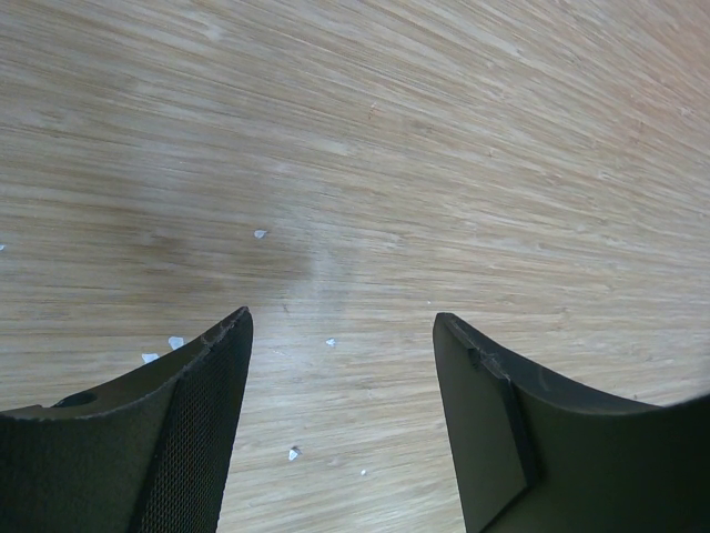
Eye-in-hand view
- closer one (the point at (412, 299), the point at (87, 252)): the point at (87, 252)
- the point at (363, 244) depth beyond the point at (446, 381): 64 mm
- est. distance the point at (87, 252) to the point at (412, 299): 139 mm
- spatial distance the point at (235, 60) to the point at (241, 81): 7 mm
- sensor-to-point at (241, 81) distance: 156 mm
